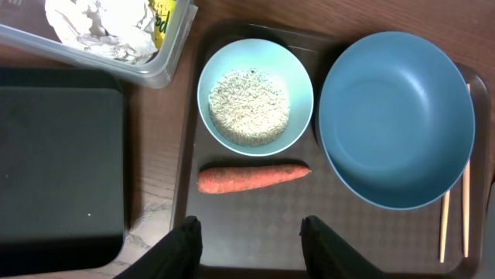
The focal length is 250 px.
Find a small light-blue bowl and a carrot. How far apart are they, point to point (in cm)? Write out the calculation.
Small light-blue bowl: at (251, 53), depth ≈ 27.5 cm
Carrot: at (220, 180), depth ≈ 26.5 cm
Offset across the image ≈ 14.1 cm
Depth offset = 27.5 - 26.5 = 1.0 cm
Straight-line distance = sqrt(offset across the image^2 + depth offset^2) = sqrt(14.1^2 + 1.0^2) = 14.1 cm
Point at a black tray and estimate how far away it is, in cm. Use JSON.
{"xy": [250, 219], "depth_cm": 29.6}
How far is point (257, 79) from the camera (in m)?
0.29
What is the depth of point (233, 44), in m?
0.25
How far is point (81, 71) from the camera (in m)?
0.25
